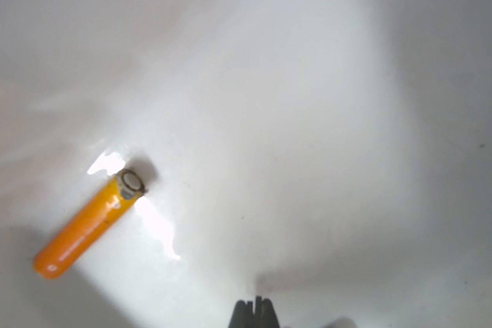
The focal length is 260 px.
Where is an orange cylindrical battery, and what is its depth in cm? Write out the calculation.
Position in the image: (123, 190)
Edge pixels: (40, 274), (137, 176)
Span in pixels = sqrt((137 - 40)^2 + (274 - 176)^2) = 138 px
Real span: about 4.7 cm
Distance from the camera = focal length * real span / span in pixels = 260 * 4.7 / 138 = 8.9 cm
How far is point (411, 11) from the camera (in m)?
0.07
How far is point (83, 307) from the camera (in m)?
0.10
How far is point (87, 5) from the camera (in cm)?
7.0
